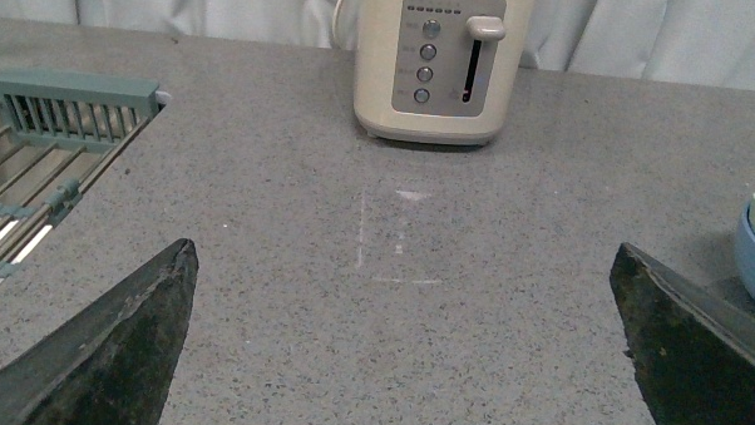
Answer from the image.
> How far must the end effector move forward until its tips are level with the blue bowl at column 745, row 238? I need it in meters. Number only.
0.193
> State whether the blue bowl at column 745, row 238 appears left or right of the gripper.
right
